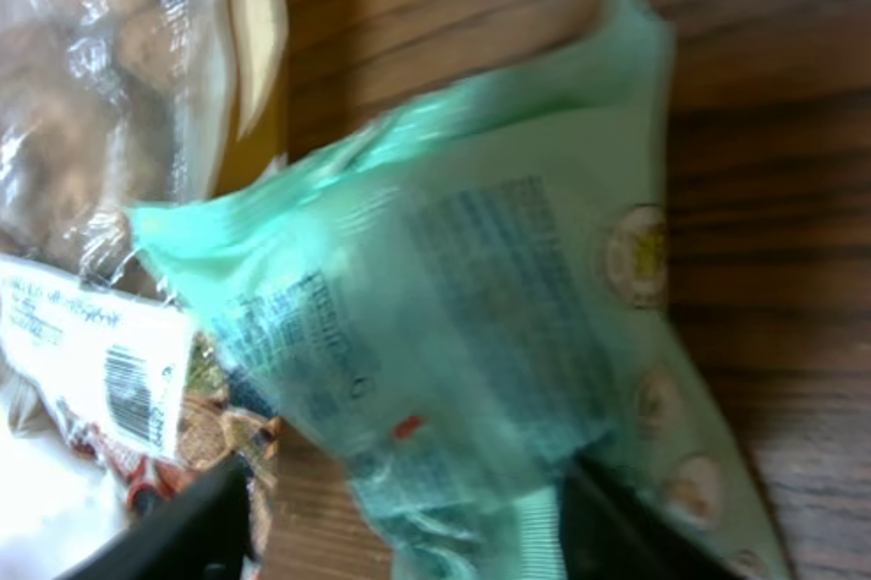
Would lining up on the white barcode label at (97, 342) mean heading right? Answer: No
Compute the displacement from the fingertips to the green packet at (422, 281) in the end-effector frame. I need it in cm. No need to be exact. Leave out the unit. Use signs: + is right and down and forward. Answer: 0, -4, 0
How far does the hand have to reach forward to get level with the white barcode label at (97, 342)? I need it in cm. No need to be exact. Leave out the unit. Answer: 3
Give the up/down error between the gripper's forward axis and the white barcode label at (97, 342), measured in the wrist camera view. I need it in cm. No need to be exact. Leave out the unit. Count down as positive. Answer: -1
